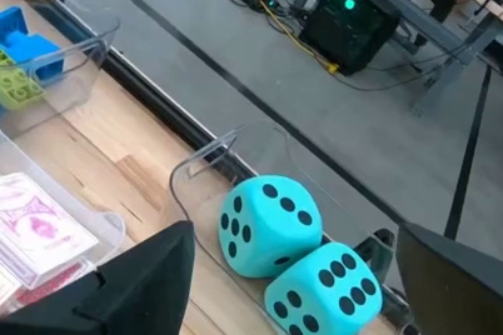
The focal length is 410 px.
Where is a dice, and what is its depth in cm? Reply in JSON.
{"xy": [272, 223], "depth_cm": 37.9}
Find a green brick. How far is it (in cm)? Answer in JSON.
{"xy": [6, 84], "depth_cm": 37.5}
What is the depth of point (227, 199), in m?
0.422
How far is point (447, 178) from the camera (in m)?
2.613
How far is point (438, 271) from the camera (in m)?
0.085
